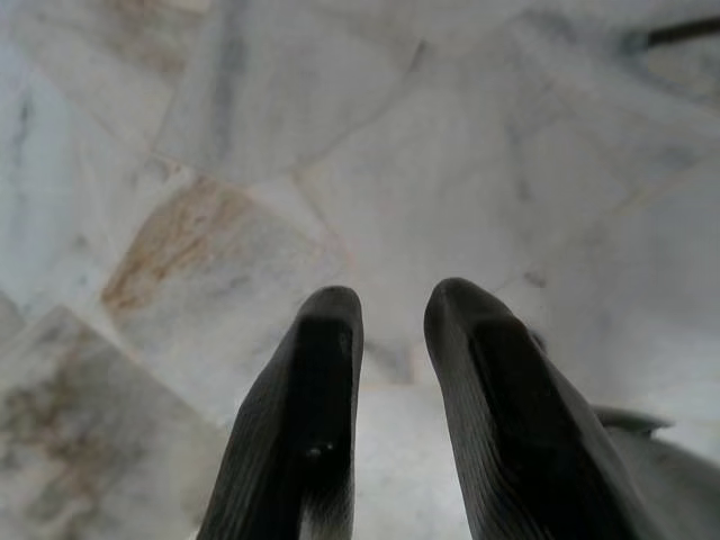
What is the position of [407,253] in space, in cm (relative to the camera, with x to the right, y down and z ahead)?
(6.7, -2.6, 69.8)

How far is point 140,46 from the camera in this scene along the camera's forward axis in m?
0.815

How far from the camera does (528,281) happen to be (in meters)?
0.670

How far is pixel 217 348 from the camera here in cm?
73.4

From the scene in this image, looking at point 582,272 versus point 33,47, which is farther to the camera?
point 33,47

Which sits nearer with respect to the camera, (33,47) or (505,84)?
(505,84)

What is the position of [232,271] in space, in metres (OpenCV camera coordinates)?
(-0.211, 0.001, 0.735)

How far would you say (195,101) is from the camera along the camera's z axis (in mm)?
775

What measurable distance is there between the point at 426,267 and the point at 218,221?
344 millimetres

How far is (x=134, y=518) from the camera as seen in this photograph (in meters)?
0.781

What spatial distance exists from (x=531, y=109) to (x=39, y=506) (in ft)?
3.493

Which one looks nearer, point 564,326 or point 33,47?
point 564,326

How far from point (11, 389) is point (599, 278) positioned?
0.996 meters

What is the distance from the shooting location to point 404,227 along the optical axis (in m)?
0.700

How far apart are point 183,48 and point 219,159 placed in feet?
0.737

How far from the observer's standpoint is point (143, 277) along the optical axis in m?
0.763

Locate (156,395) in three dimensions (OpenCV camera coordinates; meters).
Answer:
(-0.342, 0.206, 0.753)

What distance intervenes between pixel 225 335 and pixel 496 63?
0.601 m

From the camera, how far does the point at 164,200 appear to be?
0.766m

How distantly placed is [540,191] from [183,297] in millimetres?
584

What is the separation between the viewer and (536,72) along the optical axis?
2.260ft
